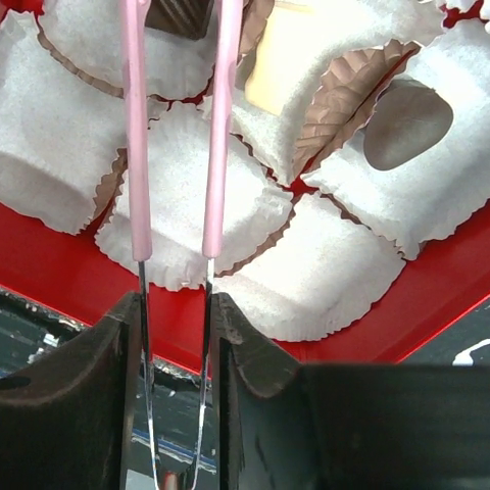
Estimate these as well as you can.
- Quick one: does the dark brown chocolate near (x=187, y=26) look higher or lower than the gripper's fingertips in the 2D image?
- higher
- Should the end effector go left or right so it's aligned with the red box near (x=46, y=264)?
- left
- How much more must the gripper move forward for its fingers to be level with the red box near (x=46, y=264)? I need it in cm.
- 3.9 cm
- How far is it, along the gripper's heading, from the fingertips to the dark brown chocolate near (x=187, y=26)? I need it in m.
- 0.077 m
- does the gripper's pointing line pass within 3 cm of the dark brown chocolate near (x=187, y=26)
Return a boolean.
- false
